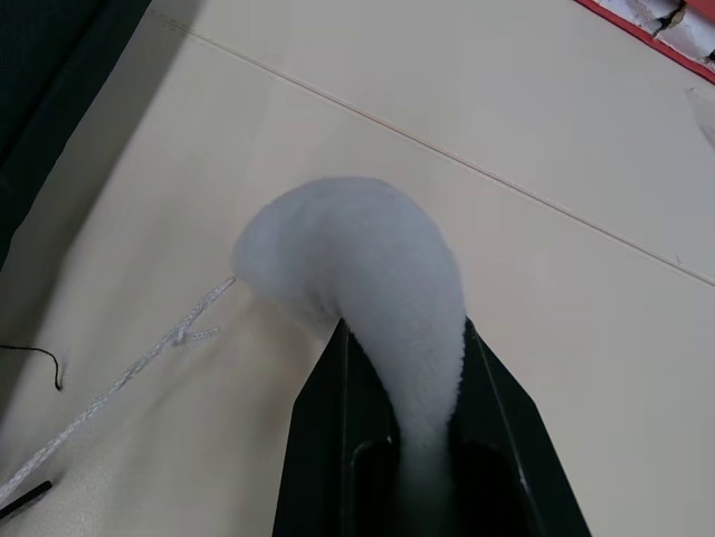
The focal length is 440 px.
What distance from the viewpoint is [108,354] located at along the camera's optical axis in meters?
0.11

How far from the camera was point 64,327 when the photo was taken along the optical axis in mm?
105

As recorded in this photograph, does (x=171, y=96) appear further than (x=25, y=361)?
Yes

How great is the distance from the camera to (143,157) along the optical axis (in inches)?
5.08

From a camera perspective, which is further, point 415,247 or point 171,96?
point 171,96

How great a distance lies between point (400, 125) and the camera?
18.6 centimetres

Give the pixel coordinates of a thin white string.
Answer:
(132, 371)

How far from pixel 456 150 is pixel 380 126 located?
36mm

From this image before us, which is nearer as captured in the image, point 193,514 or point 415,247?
point 415,247

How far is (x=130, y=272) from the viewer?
0.11 metres

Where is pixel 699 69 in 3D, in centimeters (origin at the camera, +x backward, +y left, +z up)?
(-32.4, -25.6, 14.7)

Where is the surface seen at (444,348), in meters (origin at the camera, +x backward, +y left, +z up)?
(-0.064, -0.012, -0.012)

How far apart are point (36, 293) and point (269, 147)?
8.1 centimetres

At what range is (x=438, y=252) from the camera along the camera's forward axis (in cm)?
7.4

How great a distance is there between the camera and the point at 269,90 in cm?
16.7

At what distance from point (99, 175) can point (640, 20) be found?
0.38 meters

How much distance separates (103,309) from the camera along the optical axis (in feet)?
0.36
